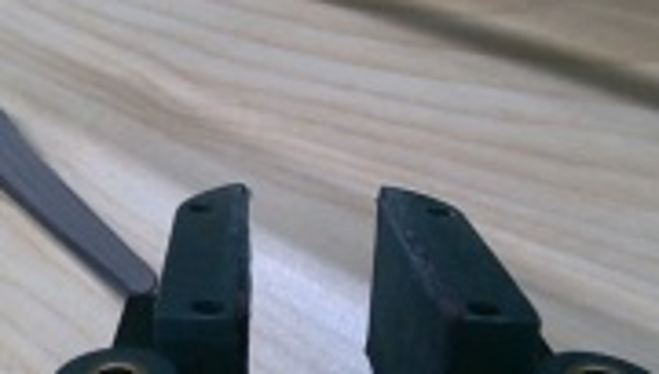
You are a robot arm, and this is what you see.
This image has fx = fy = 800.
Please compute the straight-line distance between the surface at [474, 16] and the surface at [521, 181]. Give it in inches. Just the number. 2
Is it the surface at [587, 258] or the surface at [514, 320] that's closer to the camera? surface at [514, 320]
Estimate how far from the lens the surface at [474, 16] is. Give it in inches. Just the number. 8
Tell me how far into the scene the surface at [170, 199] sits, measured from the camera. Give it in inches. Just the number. 7
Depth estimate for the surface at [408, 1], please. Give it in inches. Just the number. 8
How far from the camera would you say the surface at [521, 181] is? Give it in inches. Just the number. 6
